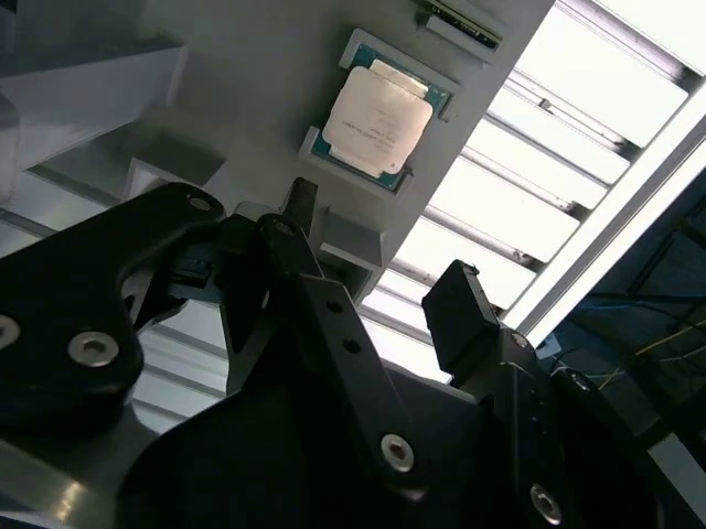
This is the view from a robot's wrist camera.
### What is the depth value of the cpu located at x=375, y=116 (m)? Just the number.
0.204

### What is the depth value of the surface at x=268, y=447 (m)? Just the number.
0.064

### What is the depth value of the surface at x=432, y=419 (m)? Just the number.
0.081

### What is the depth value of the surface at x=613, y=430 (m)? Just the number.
0.094

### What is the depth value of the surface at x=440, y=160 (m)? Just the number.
0.229

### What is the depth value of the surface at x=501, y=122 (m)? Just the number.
0.226

